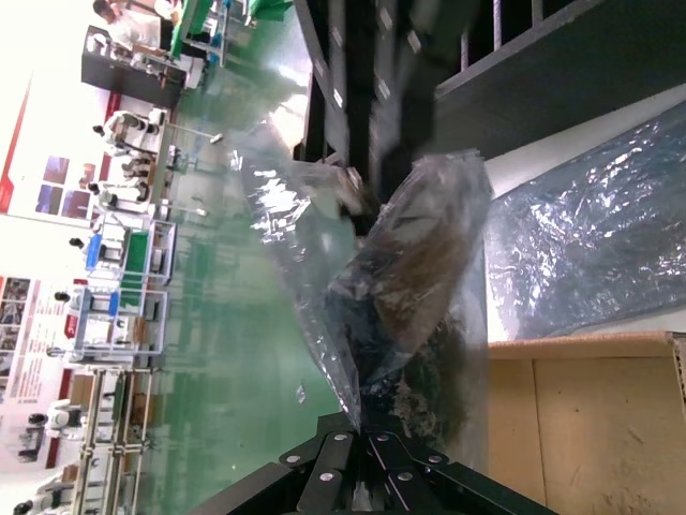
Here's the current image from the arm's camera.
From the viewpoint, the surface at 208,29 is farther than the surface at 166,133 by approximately 3.5 feet.
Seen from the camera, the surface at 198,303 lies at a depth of 15.5 feet.
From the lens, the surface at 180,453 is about 14.3 feet away.
